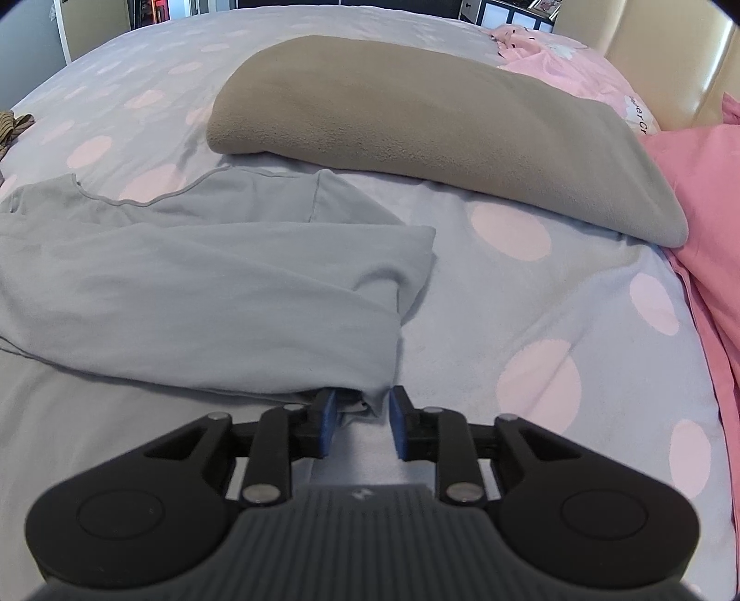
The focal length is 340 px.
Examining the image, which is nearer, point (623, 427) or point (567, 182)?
point (623, 427)

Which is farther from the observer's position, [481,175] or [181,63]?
[181,63]

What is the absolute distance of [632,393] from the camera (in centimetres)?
18.8

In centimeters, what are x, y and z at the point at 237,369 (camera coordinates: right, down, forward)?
(-5.6, 2.5, 14.1)

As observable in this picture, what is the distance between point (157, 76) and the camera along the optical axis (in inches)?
16.90

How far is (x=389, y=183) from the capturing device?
27.2 centimetres

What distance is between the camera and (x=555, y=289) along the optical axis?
23.0cm

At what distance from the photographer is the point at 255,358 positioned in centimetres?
14.4

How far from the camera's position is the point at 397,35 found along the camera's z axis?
63.3 centimetres

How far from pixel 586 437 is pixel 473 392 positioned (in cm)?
8.3

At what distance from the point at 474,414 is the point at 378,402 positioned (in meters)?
0.061

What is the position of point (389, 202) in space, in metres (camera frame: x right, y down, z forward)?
(0.017, -0.084, 0.259)

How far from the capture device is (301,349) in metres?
0.148

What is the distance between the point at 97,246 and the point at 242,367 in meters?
0.135

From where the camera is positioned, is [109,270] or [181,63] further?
[181,63]

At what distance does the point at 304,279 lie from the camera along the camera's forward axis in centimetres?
16.3

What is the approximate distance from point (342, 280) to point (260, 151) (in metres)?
0.190
